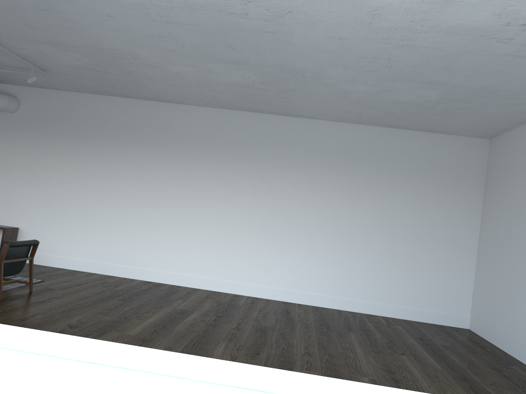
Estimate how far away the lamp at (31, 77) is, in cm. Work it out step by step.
Edge pixels: (33, 69), (26, 81)
Real size ≈ 21.3 cm
Size in pixels = √((33 − 26)² + (81 − 69)²) = 14 px
Focal length ≈ 460 px
Distance = focal length × real size ÷ size in pixels = 460 × 21.3 ÷ 14 = 699.9 cm
